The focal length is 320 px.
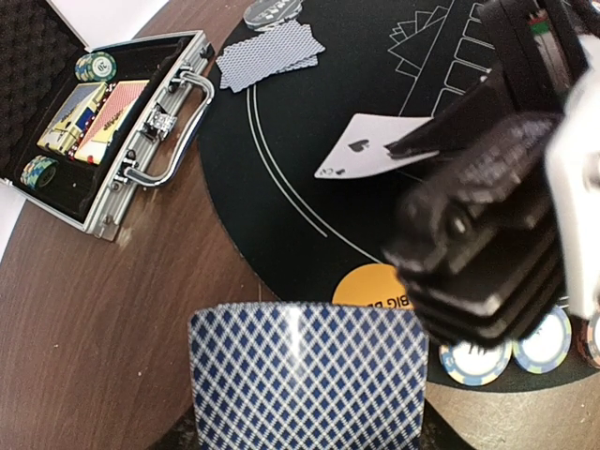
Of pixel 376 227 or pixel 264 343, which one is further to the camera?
pixel 376 227

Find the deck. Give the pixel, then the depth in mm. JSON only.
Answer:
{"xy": [308, 374], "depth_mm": 64}

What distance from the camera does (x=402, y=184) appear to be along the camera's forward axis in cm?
18.5

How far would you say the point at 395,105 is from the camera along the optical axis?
20.4cm

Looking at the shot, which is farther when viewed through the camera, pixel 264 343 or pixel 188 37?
pixel 188 37

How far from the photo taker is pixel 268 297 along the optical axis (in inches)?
7.24

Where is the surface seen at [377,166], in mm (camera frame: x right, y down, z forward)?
(41, -41, 184)

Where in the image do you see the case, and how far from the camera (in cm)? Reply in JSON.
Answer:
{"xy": [140, 155], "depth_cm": 22.8}

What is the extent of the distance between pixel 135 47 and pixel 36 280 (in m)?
0.272

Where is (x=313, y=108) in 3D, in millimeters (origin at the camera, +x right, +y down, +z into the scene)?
(4, -92, 217)

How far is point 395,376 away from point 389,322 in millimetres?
14

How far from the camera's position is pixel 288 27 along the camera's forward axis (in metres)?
0.251

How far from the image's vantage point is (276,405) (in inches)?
2.48

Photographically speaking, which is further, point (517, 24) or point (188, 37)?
point (188, 37)

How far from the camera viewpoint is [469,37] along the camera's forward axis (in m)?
0.213

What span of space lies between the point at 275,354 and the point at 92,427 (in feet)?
0.790

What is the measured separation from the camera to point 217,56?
0.261 meters

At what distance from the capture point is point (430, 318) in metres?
0.059

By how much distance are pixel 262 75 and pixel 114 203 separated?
0.516 feet
